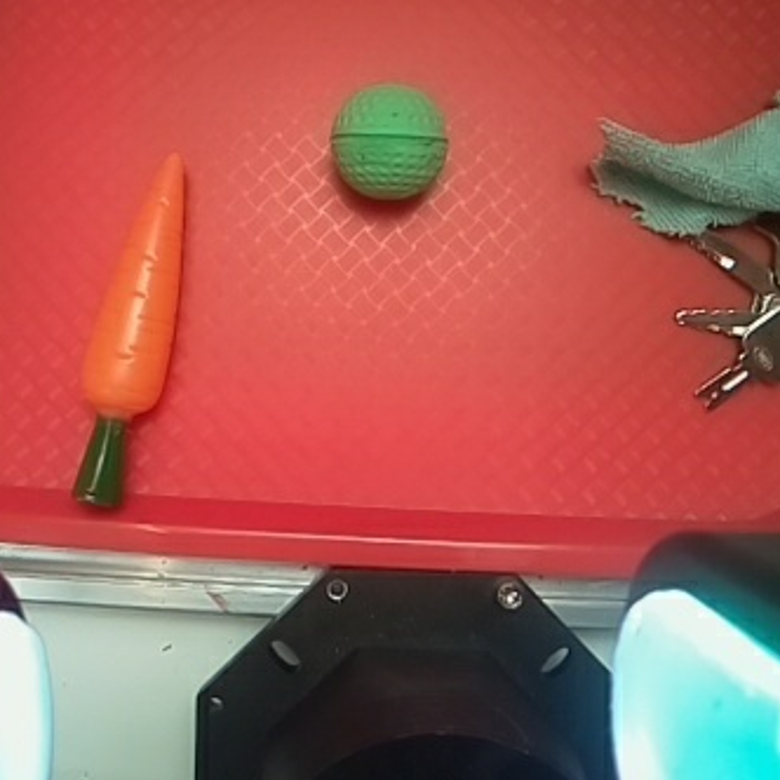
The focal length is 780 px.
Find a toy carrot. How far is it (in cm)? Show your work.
Location: (135, 320)
Endpoints: (91, 507), (178, 158)
Size in the image = sqrt((178 - 91)^2 + (507 - 158)^2) = 360 px
Physical size ≈ 13.3 cm
Distance from the camera = focal length * physical size / size in the image = 780 * 13.3 / 360 = 28.8 cm
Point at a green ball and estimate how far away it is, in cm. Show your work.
Location: (388, 142)
Endpoints: (332, 143), (447, 143)
Size in the image = 447 - 332 = 115 px
Physical size ≈ 4.2 cm
Distance from the camera = focal length * physical size / size in the image = 780 * 4.2 / 115 = 28.5 cm
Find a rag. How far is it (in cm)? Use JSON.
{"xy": [776, 142], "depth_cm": 27.7}
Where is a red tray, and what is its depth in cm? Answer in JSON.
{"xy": [294, 518], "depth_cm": 28.4}
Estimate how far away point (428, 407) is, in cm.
29.4
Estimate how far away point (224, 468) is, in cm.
29.3
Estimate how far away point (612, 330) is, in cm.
29.6
